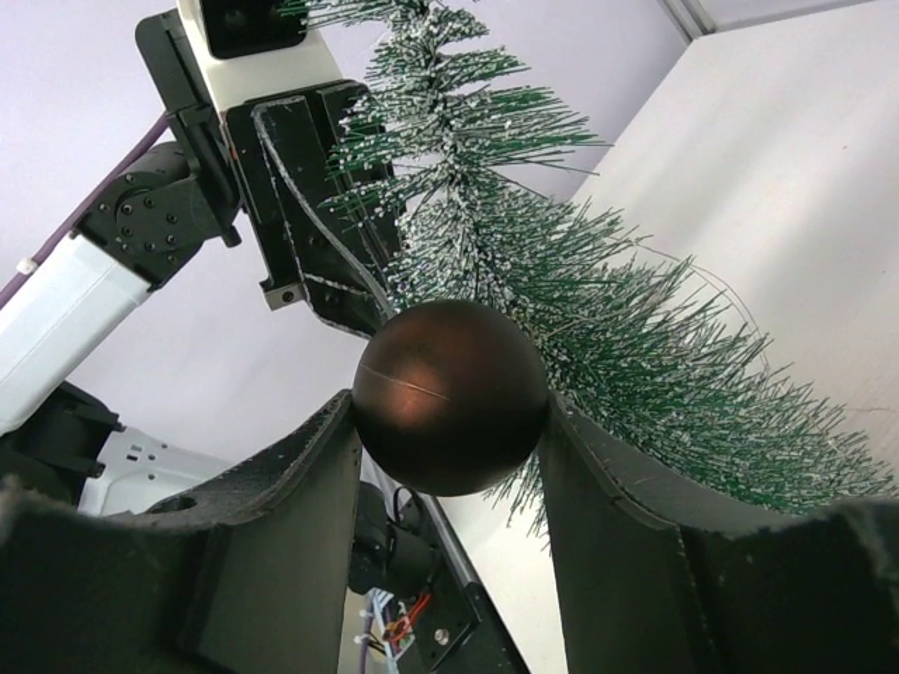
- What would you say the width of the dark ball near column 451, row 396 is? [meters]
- About 0.046 m, judging by the image.
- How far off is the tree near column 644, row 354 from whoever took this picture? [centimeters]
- The tree near column 644, row 354 sits about 18.9 cm away.
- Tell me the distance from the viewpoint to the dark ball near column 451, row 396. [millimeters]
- It's roughly 120 mm from the lens.
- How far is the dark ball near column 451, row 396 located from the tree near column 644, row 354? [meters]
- I'd say 0.095 m.
